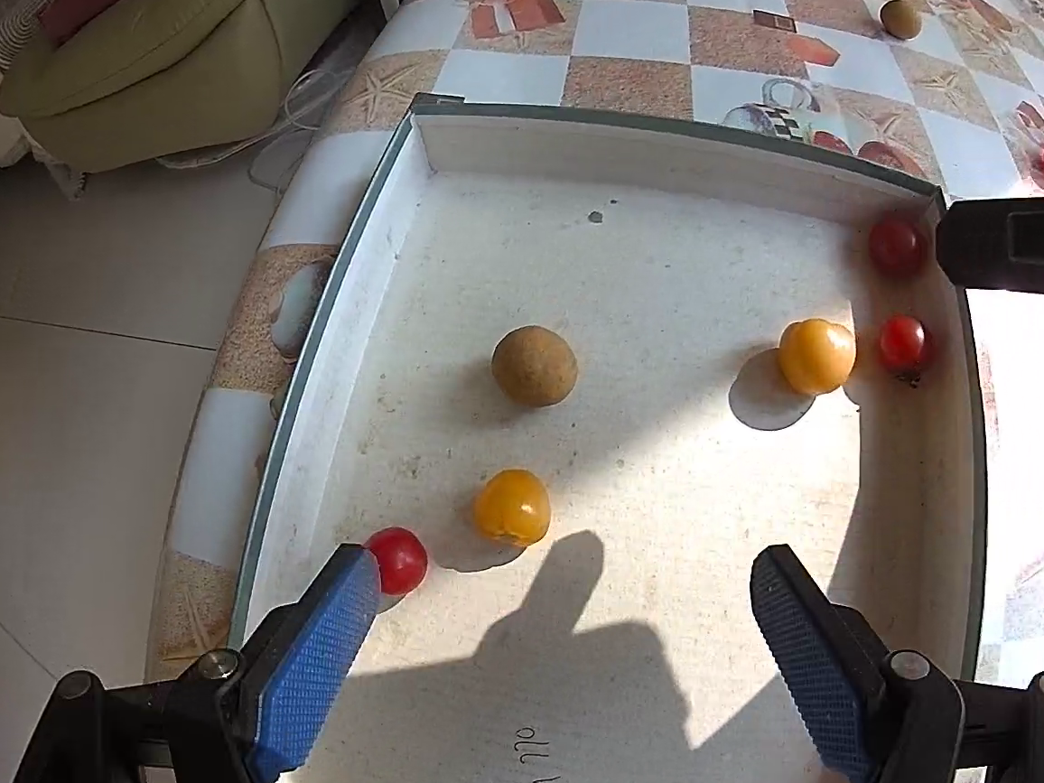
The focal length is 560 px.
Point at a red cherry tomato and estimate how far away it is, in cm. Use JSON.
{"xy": [398, 558], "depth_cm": 15.2}
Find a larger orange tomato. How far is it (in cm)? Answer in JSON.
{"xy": [816, 355], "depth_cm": 15.8}
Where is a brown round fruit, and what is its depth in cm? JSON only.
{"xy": [534, 367], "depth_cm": 16.1}
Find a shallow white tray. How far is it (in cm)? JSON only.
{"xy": [396, 209], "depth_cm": 19.8}
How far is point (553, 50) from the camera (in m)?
0.252
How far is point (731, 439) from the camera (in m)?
0.172
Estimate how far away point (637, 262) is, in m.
0.197
